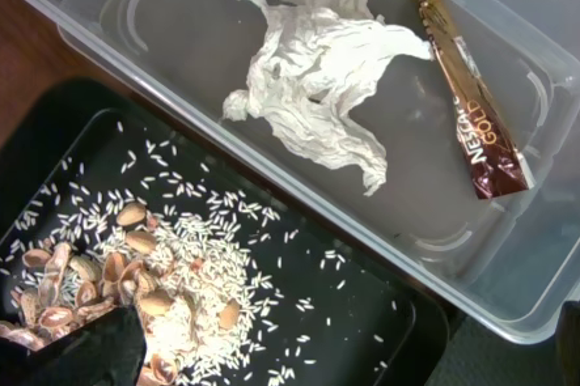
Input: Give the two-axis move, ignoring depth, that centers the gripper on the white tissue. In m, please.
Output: 0.013 m left, 0.031 m up
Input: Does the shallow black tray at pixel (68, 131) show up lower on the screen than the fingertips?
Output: No
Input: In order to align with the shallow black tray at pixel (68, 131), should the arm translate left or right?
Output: Left
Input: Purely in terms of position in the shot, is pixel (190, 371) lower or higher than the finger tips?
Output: Lower
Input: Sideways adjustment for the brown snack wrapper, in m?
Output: 0.095 m right
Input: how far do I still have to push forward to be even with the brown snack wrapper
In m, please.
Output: 0.172 m
